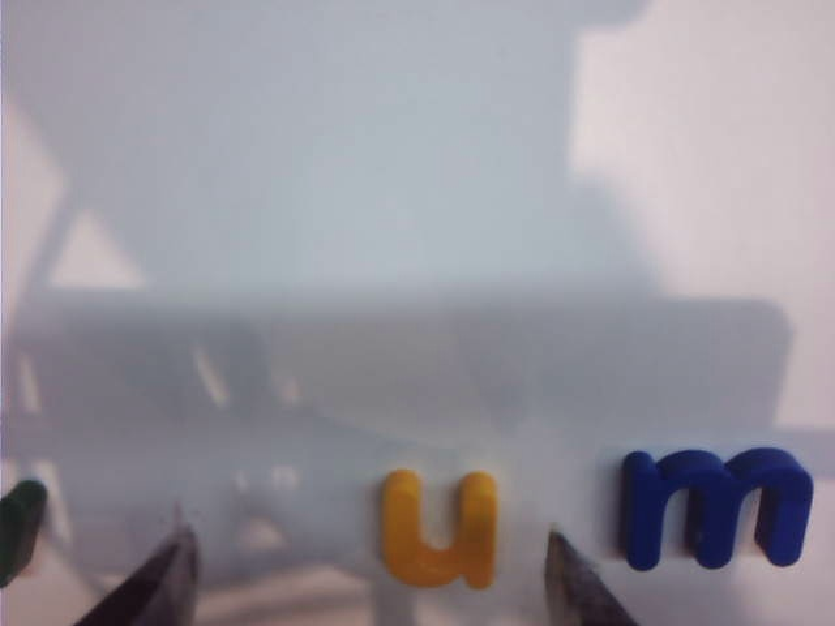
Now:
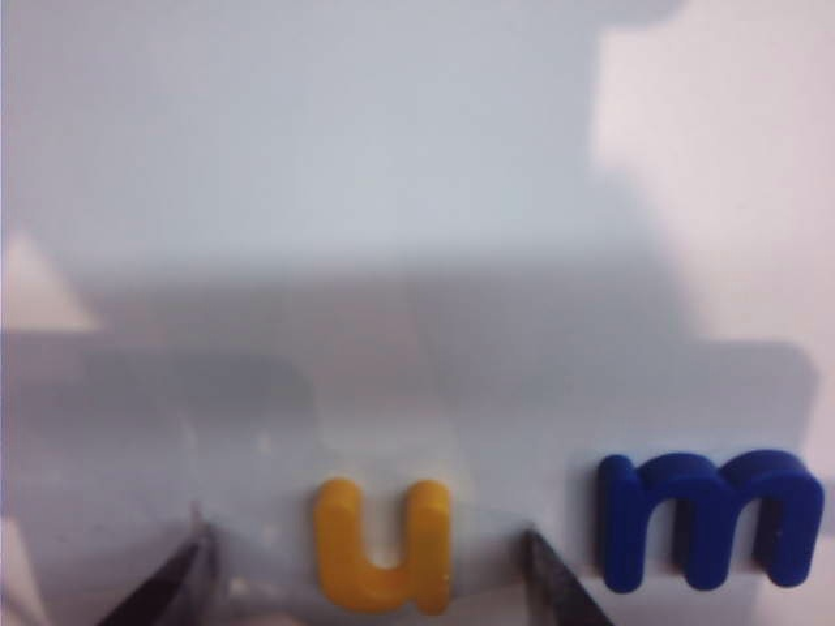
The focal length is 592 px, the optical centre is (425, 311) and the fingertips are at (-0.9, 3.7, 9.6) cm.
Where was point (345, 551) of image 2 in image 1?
[407, 531]
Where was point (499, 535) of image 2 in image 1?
[536, 520]
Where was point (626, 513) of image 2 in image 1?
[646, 502]
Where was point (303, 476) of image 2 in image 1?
[374, 469]
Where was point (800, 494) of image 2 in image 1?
[794, 485]
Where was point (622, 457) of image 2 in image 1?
[644, 453]
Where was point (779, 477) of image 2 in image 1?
[776, 471]
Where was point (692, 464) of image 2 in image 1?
[702, 460]
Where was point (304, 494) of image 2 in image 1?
[375, 484]
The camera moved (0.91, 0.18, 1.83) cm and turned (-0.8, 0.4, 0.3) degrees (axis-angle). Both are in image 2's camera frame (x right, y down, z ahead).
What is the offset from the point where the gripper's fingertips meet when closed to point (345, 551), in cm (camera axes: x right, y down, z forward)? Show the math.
Match in image 1: (407, 531)
Lens distortion: small
With the camera's turn undone = (407, 531) rotated by (0.8, -0.4, -0.3) degrees = (404, 522)
Disparity in x = 404 - 345 = 59 px
Pixels from centre = 404 - 425 = -21 px
Depth = (focal length × move right - pixels from centre × move ahead) / disparity = (592 × 0.91 - (-21) × 1.83) / 59 = (538.72 - (-38.43)) / 59 = 577.15 / 59 = 9.8 cm
Right of the camera = (x - centre x) × depth / focal length = (345 - 425) × 9.8 / 592 = -1.3 cm
Down from the camera = (y - centre y) × depth / focal length = (551 - 311) × 9.8 / 592 = 4.0 cm
Offset = (right, down, depth) - fingertips = (-1.3, 4.0, 9.8) - (-0.9, 3.7, 9.6) = (-0.4, 0.3, 0.2) cm
Between the fingers? yes
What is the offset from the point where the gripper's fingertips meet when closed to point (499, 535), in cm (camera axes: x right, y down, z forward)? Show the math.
Match in image 1: (536, 520)
Lens distortion: small
With the camera's turn undone = (536, 520) rotated by (0.8, -0.4, -0.3) degrees = (532, 510)
Disparity in x = 532 - 499 = 33 px
Pixels from centre = 532 - 425 = 107 px
Depth = (focal length × move right - pixels from centre × move ahead) / disparity = (592 × 0.91 - 107 × 1.83) / 33 = (538.72 - 195.81) / 33 = 342.91 / 33 = 10.4 cm
Right of the camera = (x - centre x) × depth / focal length = (499 - 425) × 10.4 / 592 = 1.3 cm
Down from the camera = (y - centre y) × depth / focal length = (535 - 311) × 10.4 / 592 = 3.9 cm
Offset = (right, down, depth) - fingertips = (1.3, 3.9, 10.4) - (-0.9, 3.7, 9.6) = (2.2, 0.2, 0.8) cm
Between the fingers? maybe
